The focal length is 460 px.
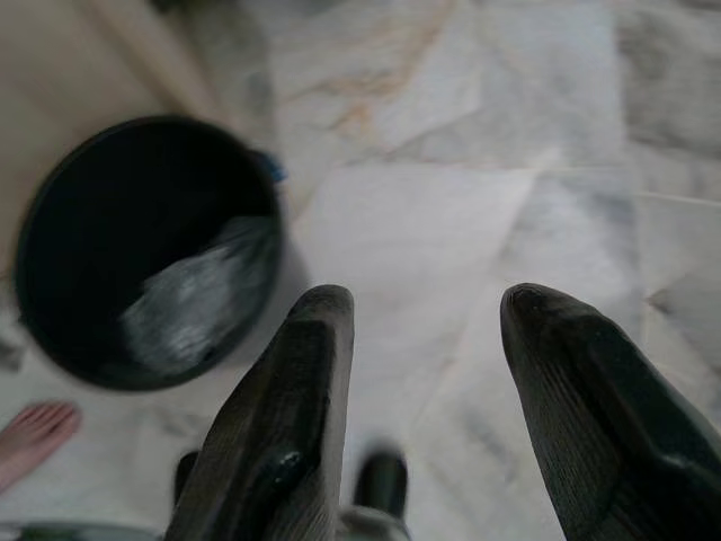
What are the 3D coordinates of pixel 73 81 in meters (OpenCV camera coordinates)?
(-0.292, -0.186, 0.468)

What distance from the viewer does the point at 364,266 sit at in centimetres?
70.6

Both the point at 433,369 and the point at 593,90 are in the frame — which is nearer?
the point at 433,369

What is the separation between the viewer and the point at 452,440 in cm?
65.2

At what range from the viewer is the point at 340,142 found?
0.788m

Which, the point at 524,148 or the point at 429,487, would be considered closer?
the point at 429,487

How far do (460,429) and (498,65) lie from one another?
1.990 ft

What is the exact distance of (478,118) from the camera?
0.760m

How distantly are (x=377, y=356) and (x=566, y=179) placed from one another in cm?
40.9

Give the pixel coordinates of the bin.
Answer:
[68, 227]

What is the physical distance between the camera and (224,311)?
58.5cm

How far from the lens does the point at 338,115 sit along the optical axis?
0.805 m

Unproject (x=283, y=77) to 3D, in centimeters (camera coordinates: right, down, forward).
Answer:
(-13.7, -33.9, 82.9)

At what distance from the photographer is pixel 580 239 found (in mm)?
702

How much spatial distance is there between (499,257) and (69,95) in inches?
23.20

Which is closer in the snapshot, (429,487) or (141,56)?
(141,56)

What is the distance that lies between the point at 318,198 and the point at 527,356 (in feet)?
2.264

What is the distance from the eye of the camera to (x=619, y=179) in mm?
732
